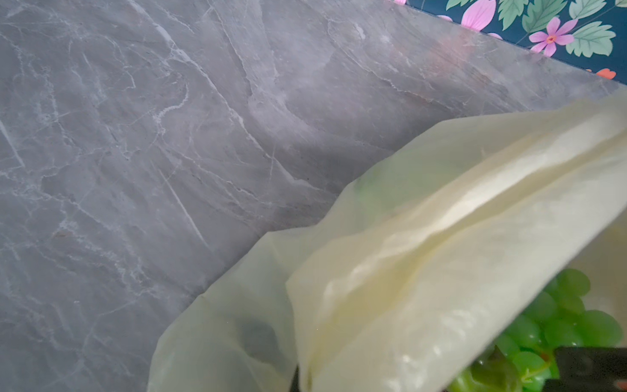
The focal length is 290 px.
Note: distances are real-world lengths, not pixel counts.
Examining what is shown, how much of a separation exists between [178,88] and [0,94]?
113 mm

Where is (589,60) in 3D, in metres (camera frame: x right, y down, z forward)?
(0.439, -0.203, 0.433)

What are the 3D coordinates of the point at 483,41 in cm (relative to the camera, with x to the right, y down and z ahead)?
(23.2, -19.8, 37.7)

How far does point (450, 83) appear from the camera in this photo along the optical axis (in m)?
0.32

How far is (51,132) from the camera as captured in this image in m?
0.20

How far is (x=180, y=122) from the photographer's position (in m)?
0.23

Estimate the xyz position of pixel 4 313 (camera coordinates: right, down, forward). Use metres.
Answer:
(-0.163, 0.058, 0.159)

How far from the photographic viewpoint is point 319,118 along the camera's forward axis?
25.9cm

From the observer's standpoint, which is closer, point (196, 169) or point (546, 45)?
point (196, 169)

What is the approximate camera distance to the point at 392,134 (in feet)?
0.89

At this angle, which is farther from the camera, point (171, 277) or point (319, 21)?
point (319, 21)

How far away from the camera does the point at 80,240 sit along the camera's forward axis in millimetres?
180

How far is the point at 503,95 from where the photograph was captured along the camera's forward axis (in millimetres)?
337

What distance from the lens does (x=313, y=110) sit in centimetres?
26.1

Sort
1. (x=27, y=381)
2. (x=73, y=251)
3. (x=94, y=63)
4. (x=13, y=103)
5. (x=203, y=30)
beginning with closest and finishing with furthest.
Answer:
(x=27, y=381), (x=73, y=251), (x=13, y=103), (x=94, y=63), (x=203, y=30)

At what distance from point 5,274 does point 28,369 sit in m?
0.05

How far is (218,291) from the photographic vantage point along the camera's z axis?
0.18 meters

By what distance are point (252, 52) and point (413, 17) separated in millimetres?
227

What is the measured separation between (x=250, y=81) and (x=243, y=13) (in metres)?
0.09

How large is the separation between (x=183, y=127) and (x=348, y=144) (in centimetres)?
13.5

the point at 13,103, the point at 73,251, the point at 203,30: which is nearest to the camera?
the point at 73,251

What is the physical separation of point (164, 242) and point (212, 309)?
0.171 ft
